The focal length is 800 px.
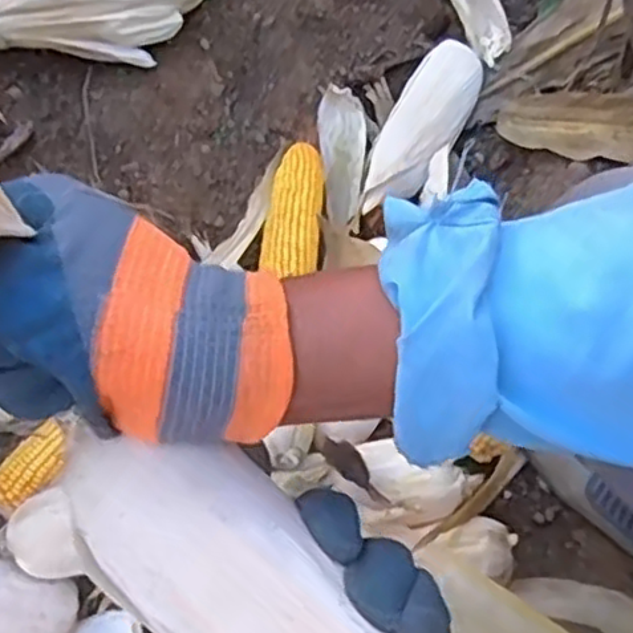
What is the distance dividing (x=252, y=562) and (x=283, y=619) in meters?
0.020

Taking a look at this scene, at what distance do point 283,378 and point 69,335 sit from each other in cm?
6.7

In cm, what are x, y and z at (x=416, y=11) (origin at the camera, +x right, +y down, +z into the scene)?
(11.0, -33.6, 85.8)

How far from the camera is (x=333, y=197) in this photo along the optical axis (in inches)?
32.19

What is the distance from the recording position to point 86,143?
781mm

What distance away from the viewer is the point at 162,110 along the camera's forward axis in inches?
30.54

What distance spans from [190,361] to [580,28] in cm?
71.4

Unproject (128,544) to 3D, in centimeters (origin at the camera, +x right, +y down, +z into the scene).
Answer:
(-6.3, 7.6, 27.7)

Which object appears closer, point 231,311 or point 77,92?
point 231,311

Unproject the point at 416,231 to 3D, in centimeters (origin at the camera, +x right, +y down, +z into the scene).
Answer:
(3.3, -2.9, 26.8)

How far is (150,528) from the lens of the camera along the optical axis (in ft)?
0.906

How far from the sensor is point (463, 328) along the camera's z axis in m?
0.247

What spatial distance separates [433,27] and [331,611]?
2.406 ft

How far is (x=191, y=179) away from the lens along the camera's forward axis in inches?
30.64

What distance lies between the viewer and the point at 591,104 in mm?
783

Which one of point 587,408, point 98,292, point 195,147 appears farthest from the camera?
point 195,147

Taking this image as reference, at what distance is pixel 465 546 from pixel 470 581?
0.088 feet

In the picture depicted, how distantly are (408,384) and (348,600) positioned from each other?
76mm

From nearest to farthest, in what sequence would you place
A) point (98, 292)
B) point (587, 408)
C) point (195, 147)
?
point (98, 292), point (587, 408), point (195, 147)

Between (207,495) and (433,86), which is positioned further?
(433,86)

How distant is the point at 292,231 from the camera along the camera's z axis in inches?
29.36

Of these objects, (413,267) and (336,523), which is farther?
(336,523)

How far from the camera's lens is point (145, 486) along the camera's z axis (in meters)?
0.280
